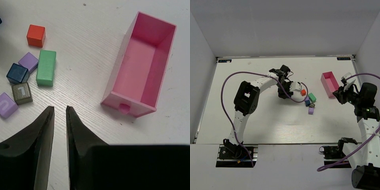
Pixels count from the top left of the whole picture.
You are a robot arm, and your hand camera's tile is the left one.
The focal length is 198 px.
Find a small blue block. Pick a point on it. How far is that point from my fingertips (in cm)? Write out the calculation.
Where the fingertips would meet: pixel (59, 111), depth ≈ 14.9 cm
Small blue block: pixel (17, 73), depth ≈ 34.5 cm
Forward = object depth − fingertip depth = 34.5 − 14.9 = 19.6 cm
Right of the fingertips ≈ -8.3 cm
Down from the fingertips ≈ -4.5 cm
Total distance = √(forward² + right² + down²) = √(19.6² + (-8.3)² + (-4.5)²) = 21.8 cm
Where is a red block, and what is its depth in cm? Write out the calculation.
Position in the image: (35, 35)
Edges: (33, 46), (38, 25)
Size in pixels = √((38 − 33)² + (46 − 25)²) = 22 px
Physical size ≈ 4.0 cm
Distance from the camera = focal length × physical size ÷ size in pixels = 198 × 4.0 ÷ 22 = 36.0 cm
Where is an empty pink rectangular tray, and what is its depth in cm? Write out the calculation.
Position in the image: (141, 66)
Edges: (126, 113), (158, 18)
Size in pixels = √((158 − 126)² + (113 − 18)²) = 100 px
Physical size ≈ 18.0 cm
Distance from the camera = focal length × physical size ÷ size in pixels = 198 × 18.0 ÷ 100 = 35.6 cm
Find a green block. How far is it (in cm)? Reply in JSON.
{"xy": [46, 68], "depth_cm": 35.0}
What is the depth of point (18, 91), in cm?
33.4
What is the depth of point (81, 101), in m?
0.366
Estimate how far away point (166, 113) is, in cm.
37.1
